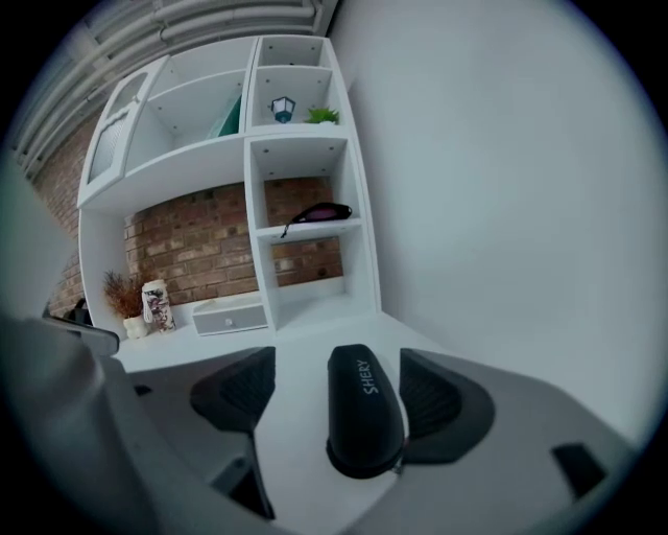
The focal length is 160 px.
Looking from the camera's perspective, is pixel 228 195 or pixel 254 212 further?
pixel 228 195

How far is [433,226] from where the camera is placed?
0.37 m

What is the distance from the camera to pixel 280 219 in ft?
2.07

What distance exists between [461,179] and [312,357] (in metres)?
0.48

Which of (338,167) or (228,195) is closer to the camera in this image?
(338,167)

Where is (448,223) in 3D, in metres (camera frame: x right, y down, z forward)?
(0.275, -0.110, 0.328)

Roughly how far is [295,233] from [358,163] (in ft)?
0.82

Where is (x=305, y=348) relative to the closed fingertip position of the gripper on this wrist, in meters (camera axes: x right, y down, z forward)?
(-0.055, 0.112, 0.195)

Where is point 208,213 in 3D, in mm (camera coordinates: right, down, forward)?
(-536, -231, 541)

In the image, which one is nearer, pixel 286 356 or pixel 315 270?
pixel 286 356

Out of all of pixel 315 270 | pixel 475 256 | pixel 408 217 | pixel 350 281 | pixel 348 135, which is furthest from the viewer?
pixel 315 270

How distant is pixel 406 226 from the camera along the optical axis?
47.0cm

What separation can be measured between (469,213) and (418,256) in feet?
0.65

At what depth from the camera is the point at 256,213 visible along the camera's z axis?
348 mm

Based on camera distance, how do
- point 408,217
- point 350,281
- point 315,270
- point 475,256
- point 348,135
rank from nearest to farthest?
point 475,256 → point 348,135 → point 408,217 → point 350,281 → point 315,270

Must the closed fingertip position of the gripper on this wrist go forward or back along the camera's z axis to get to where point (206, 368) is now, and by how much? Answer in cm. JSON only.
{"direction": "back", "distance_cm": 6.3}

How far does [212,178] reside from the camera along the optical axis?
1.394 ft

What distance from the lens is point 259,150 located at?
345 mm

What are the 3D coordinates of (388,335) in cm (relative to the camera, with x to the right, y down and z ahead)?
(11.2, 14.1, 30.5)

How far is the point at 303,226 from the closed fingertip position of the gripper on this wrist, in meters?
0.29

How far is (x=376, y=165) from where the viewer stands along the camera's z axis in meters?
0.54

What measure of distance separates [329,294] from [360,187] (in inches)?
15.64

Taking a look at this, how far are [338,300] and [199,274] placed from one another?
0.59 metres

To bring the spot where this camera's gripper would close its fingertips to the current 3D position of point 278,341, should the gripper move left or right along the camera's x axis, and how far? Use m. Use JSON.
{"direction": "left", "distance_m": 0.126}

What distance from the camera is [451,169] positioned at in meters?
0.28

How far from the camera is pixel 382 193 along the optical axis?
1.794 feet

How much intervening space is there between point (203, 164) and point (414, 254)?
707 mm
